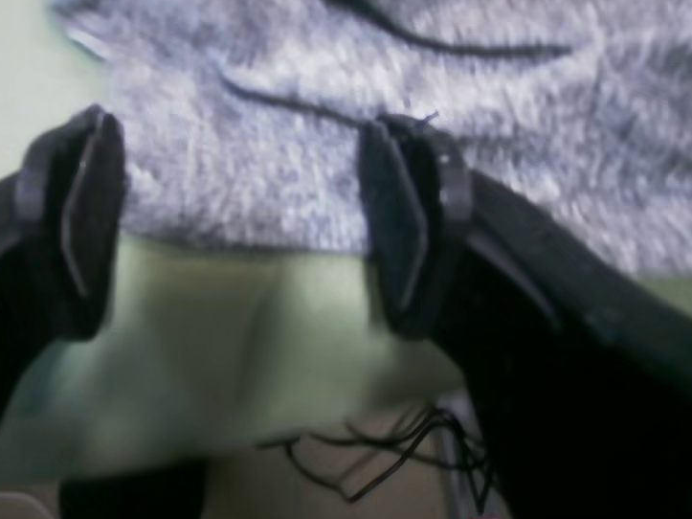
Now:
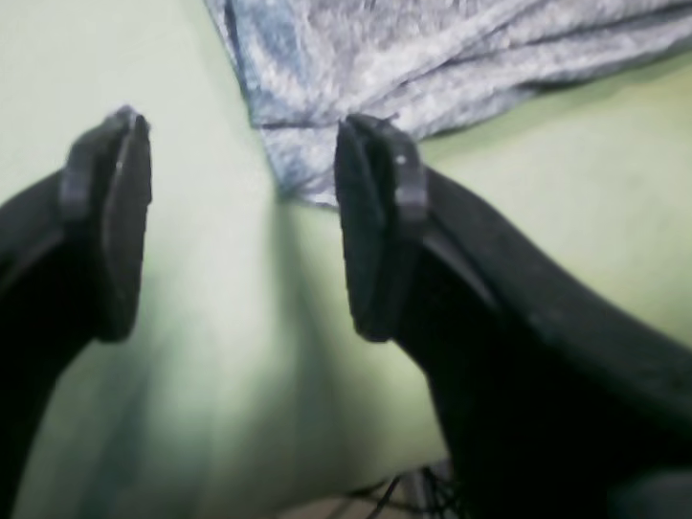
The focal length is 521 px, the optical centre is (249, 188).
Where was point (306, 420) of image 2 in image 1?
[172, 364]
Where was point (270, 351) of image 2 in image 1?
[134, 276]
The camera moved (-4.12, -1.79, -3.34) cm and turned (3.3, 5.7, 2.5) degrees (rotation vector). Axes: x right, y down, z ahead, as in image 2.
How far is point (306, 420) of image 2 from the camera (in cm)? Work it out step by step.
In image 1: (172, 364)
Lens distortion: small
Without the rotation = (172, 364) rotated by (-3.3, -5.7, -2.5) degrees = (125, 407)
Disparity in x = 125 - 306 = -181 px
Pixels from centre = 125 - 249 = -124 px
Depth = (focal length * move right - pixels from centre * move ahead) / disparity = (521 * (-4.12) - (-124) * (-3.34)) / (-181) = (-2146.52 - 414.16) / (-181) = -2560.68 / (-181) = 14.1 cm
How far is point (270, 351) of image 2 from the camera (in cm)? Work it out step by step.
In image 1: (134, 276)
Lens distortion: small
Without the rotation = (134, 276) rotated by (-3.3, -5.7, -2.5) degrees = (81, 316)
Disparity in x = 81 - 270 = -189 px
Pixels from centre = 81 - 249 = -168 px
Depth = (focal length * move right - pixels from centre * move ahead) / disparity = (521 * (-4.12) - (-168) * (-3.34)) / (-189) = (-2146.52 - 561.12) / (-189) = -2707.64 / (-189) = 14.3 cm
